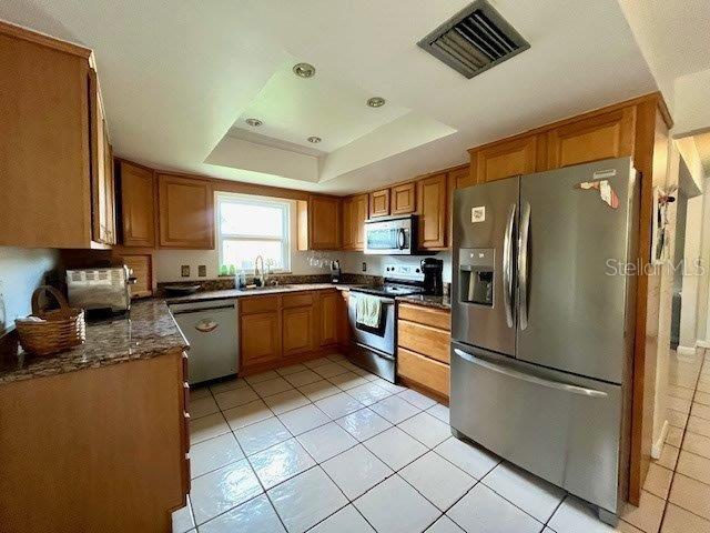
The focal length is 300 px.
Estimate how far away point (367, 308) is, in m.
3.227
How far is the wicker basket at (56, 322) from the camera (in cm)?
125.3
